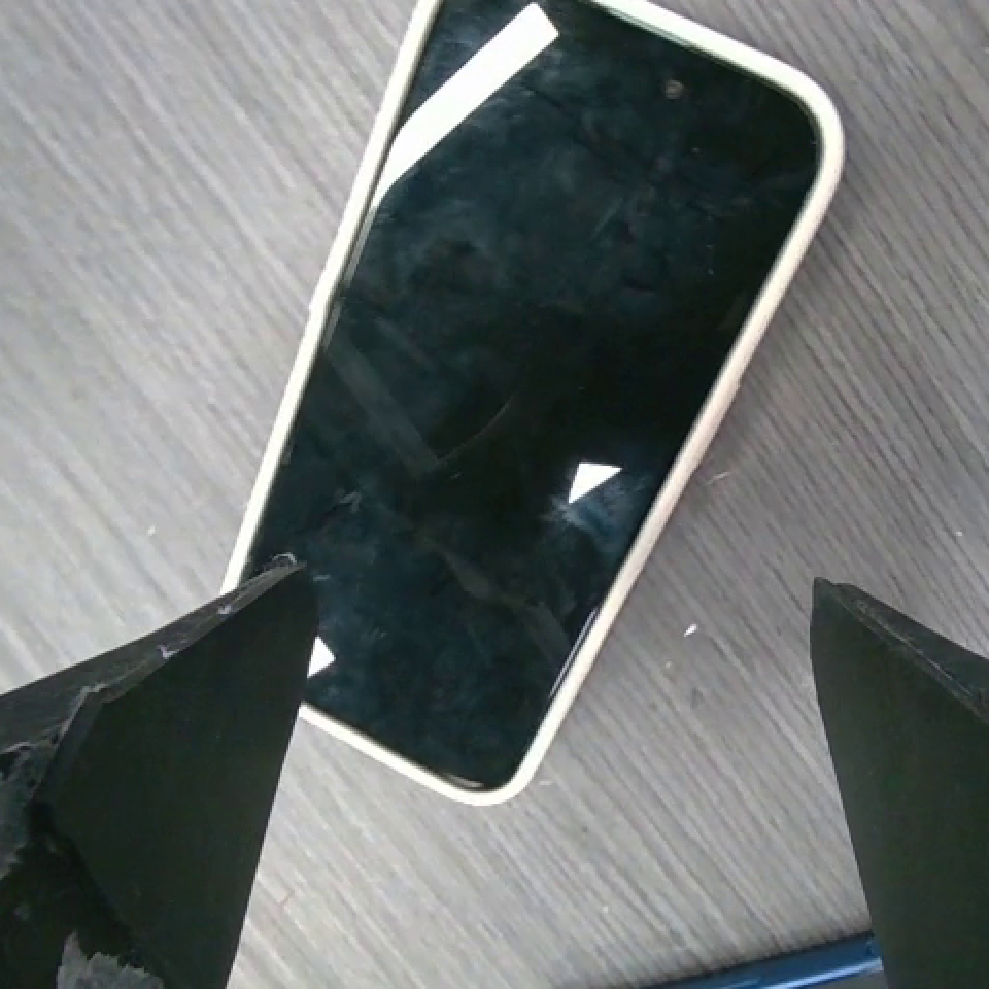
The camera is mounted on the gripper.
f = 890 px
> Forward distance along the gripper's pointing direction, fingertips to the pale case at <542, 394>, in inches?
Around 1.4in forward.
